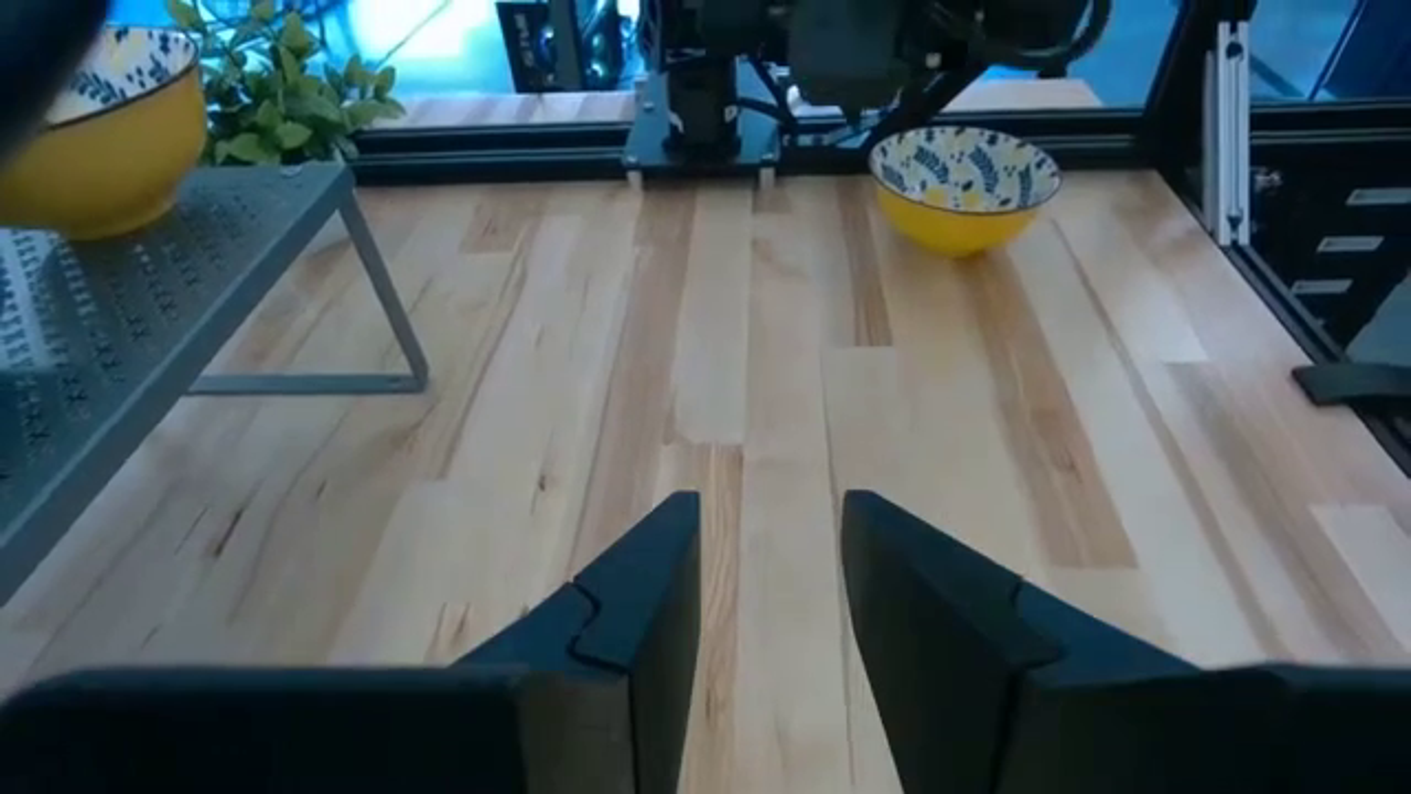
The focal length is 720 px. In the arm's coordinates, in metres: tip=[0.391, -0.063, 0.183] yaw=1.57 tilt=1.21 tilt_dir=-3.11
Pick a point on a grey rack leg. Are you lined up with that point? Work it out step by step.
Grey rack leg: pixel (311, 384)
Spot straight below the gripper: below the image
Gap right in the image ≈ -0.266 m
Gap up in the image ≈ 0.260 m
Image right, in the arm's axes = (cos(yaw), sin(yaw)) = (cos(1.57), sin(1.57)) = (0.001, 1.000)
Image up, in the arm's axes = (-sin(yaw), cos(yaw)) = (-1.000, 0.001)
Move = gap right × image right + gap up × image up = -0.266 × (0.001, 1.000) + 0.260 × (-1.000, 0.001) = (-0.260, -0.266) m
Target = tip + move = (0.391, -0.063) + (-0.260, -0.266) = (0.131, -0.329) m
Length of the move = √((-0.260)² + (-0.266)²) = 0.372 m
Lined up (within 0.02 m)? 0.372 ≥ 0.02, so no
